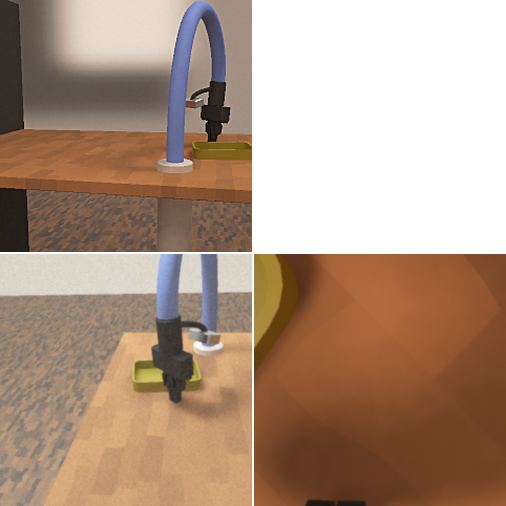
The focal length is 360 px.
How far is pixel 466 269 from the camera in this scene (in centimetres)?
13.6

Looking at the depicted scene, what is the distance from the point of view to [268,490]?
0.473 ft

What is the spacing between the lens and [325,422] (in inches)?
5.57

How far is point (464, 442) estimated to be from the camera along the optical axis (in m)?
0.147

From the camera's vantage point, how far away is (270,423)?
0.140 meters

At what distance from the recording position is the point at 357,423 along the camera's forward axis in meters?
0.142
